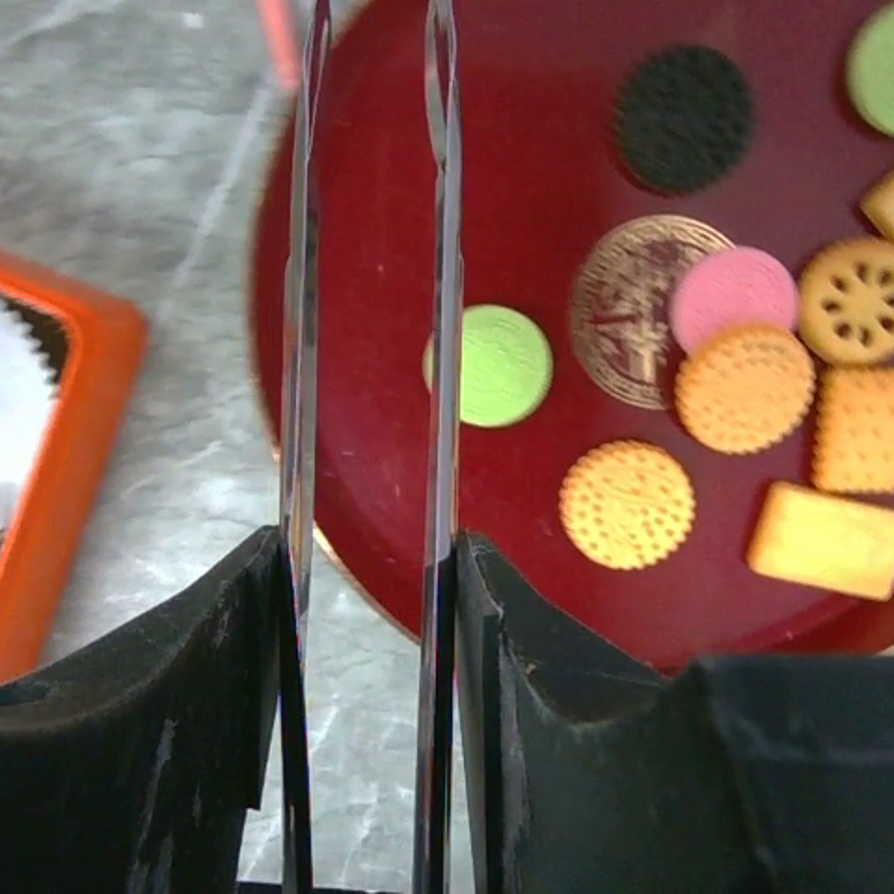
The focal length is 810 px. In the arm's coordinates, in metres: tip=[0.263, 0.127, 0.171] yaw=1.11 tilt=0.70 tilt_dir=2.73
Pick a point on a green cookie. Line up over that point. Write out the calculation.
Green cookie: at (507, 358)
Spot straight below the gripper: (409, 419)
Error right in the picture ≈ 0.036 m
Error up in the picture ≈ 0.024 m
Picture right, in the arm's axes = (cos(yaw), sin(yaw)) = (cos(1.11), sin(1.11)) = (0.445, 0.896)
Picture up, in the arm's axes = (-sin(yaw), cos(yaw)) = (-0.896, 0.445)
Move = error right × picture right + error up × picture up = 0.036 × (0.445, 0.896) + 0.024 × (-0.896, 0.445) = (-0.005, 0.043) m
Goal = tip + move = (0.263, 0.127) + (-0.005, 0.043) = (0.258, 0.170) m
Distance to move = √((-0.005)² + 0.043²) = 0.043 m
Lined up before the move (within 0.02 m)? 0.043 ≥ 0.02, so no
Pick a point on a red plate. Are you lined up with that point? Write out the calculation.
Red plate: at (550, 51)
Spot straight below the gripper: (409, 419)
Error right in the picture ≈ 0.050 m
Error up in the picture ≈ 0.132 m
Picture right, in the arm's axes = (cos(yaw), sin(yaw)) = (cos(1.11), sin(1.11)) = (0.445, 0.896)
Picture up, in the arm's axes = (-sin(yaw), cos(yaw)) = (-0.896, 0.445)
Move = error right × picture right + error up × picture up = 0.050 × (0.445, 0.896) + 0.132 × (-0.896, 0.445) = (-0.096, 0.104) m
Goal = tip + move = (0.263, 0.127) + (-0.096, 0.104) = (0.167, 0.231) m
Distance to move = √((-0.096)² + 0.104²) = 0.142 m
Lined up (within 0.02 m)? 0.142 ≥ 0.02, so no
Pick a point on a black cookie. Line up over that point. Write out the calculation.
Black cookie: at (682, 107)
Spot straight below the gripper: (409, 419)
Error right in the picture ≈ 0.096 m
Error up in the picture ≈ 0.111 m
Picture right, in the arm's axes = (cos(yaw), sin(yaw)) = (cos(1.11), sin(1.11)) = (0.445, 0.896)
Picture up, in the arm's axes = (-sin(yaw), cos(yaw)) = (-0.896, 0.445)
Move = error right × picture right + error up × picture up = 0.096 × (0.445, 0.896) + 0.111 × (-0.896, 0.445) = (-0.057, 0.135) m
Goal = tip + move = (0.263, 0.127) + (-0.057, 0.135) = (0.206, 0.262) m
Distance to move = √((-0.057)² + 0.135²) = 0.147 m
Lined up before the move (within 0.02 m)? 0.147 ≥ 0.02, so no
